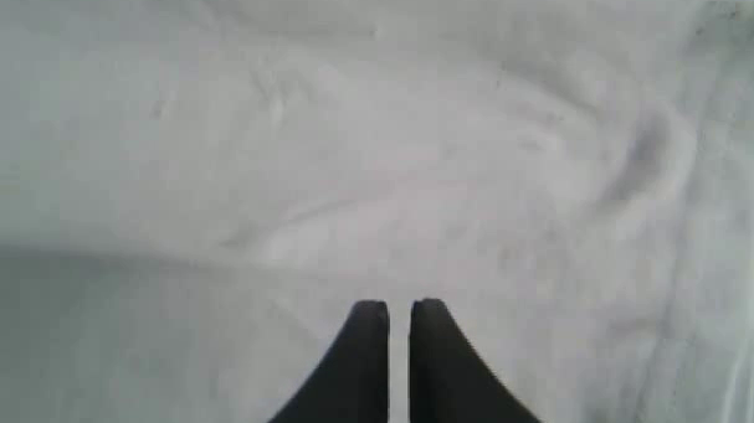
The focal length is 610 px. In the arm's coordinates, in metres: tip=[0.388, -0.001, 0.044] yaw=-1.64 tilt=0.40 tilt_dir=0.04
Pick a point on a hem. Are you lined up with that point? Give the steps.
Hem: pixel (745, 213)
Going straight down, the gripper lands at: (406, 298)
Error right in the picture ≈ 0.099 m
Error up in the picture ≈ 0.027 m
Picture right, in the arm's axes = (cos(yaw), sin(yaw)) = (cos(-1.64), sin(-1.64)) = (-0.069, -0.998)
Picture up, in the arm's axes = (-sin(yaw), cos(yaw)) = (0.998, -0.069)
Move = error right × picture right + error up × picture up = 0.099 × (-0.069, -0.998) + 0.027 × (0.998, -0.069) = (0.020, -0.101) m
New position = tip + move = (0.388, -0.001) + (0.020, -0.101) = (0.408, -0.102) m
Length of the move = √(0.020² + (-0.101)²) = 0.103 m
Lined up (within 0.02 m)? 0.103 ≥ 0.02, so no
